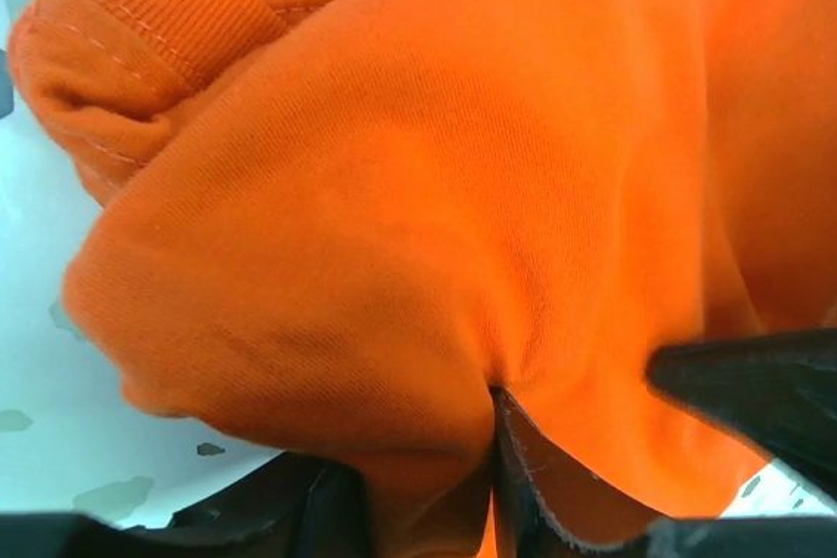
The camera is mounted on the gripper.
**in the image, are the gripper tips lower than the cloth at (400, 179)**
yes

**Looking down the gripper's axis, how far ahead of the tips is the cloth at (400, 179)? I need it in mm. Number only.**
5

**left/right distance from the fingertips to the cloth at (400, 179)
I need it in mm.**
4 left

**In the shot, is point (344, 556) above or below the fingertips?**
below

